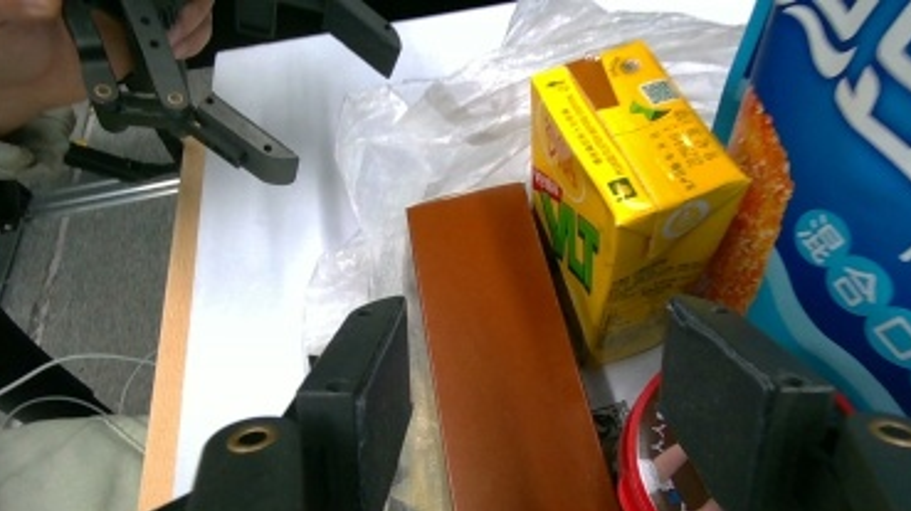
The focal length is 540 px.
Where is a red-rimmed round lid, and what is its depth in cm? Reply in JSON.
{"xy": [670, 494], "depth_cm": 13.6}
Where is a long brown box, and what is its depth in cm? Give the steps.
Position in the image: (499, 371)
Opposite edges: (441, 419), (580, 386)
Size in the image = √((580 - 441)² + (419 - 386)²) = 143 px
Physical size ≈ 4.5 cm
Distance from the camera = focal length · physical size / size in the image = 540 · 4.5 / 143 = 17.0 cm
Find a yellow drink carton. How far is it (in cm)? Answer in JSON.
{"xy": [623, 186], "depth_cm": 14.5}
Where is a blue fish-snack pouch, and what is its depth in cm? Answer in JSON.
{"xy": [882, 186], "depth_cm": 12.1}
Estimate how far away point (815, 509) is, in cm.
7.0
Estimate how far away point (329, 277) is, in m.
0.246
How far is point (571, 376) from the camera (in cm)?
17.1
